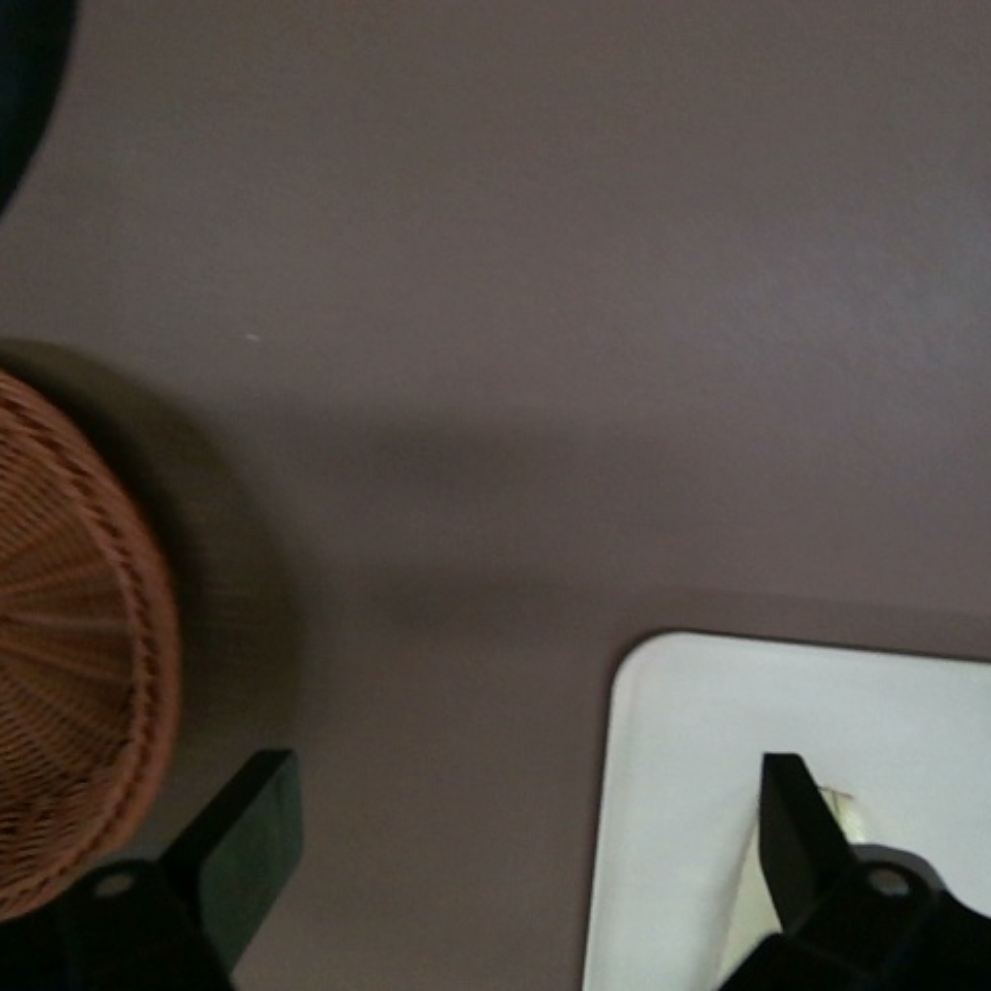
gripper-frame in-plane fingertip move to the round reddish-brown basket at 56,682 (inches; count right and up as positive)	[-10.1, -2.9]
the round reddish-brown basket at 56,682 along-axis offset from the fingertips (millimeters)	228
